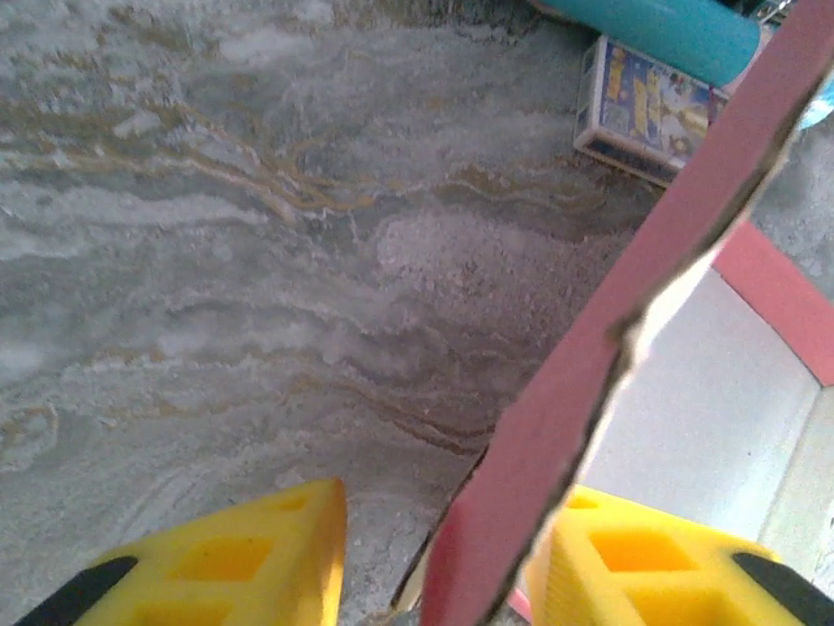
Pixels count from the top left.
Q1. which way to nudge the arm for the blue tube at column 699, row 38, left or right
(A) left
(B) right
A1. B

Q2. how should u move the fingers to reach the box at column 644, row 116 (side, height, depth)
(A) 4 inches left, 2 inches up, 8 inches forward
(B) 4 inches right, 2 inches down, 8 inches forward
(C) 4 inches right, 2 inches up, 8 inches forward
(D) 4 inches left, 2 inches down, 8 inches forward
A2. C

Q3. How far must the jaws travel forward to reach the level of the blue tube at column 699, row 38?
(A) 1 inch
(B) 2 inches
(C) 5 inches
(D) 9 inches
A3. D

